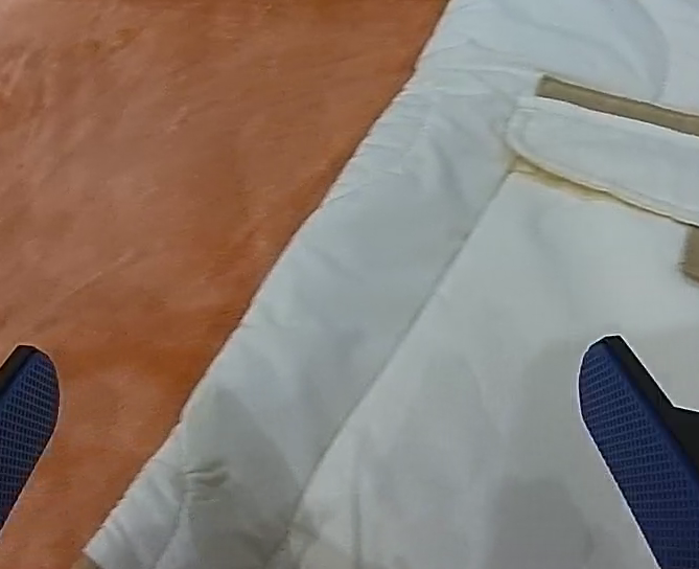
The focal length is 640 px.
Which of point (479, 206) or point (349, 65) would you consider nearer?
point (479, 206)

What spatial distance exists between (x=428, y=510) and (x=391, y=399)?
0.029m

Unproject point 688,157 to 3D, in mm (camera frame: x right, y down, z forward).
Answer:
(106, -36, 180)

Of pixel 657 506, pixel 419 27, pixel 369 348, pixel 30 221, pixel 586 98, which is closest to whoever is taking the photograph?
pixel 657 506

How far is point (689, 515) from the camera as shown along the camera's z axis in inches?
3.00

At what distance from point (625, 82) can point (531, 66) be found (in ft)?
0.112

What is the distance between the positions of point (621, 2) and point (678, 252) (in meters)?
0.113

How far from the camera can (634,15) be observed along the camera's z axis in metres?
0.214

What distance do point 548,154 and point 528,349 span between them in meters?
0.064

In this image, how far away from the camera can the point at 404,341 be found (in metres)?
0.163

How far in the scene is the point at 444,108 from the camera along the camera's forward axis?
20.0 cm

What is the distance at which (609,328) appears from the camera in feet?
0.516

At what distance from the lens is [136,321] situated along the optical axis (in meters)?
0.206

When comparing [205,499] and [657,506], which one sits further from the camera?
[205,499]

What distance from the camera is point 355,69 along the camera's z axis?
250 millimetres

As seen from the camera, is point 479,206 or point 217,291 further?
point 217,291

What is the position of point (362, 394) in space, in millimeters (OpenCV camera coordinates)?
(3, 27, 158)

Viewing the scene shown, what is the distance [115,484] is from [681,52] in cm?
24.0

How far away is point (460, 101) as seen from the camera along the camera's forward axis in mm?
200

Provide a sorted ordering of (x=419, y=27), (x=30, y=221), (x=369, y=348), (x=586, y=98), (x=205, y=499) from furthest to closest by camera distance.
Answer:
(x=419, y=27), (x=30, y=221), (x=586, y=98), (x=369, y=348), (x=205, y=499)

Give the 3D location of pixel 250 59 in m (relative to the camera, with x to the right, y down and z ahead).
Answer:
(-0.042, -0.094, 0.259)

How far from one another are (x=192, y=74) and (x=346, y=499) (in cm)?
19.0

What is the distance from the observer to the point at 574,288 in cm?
16.4
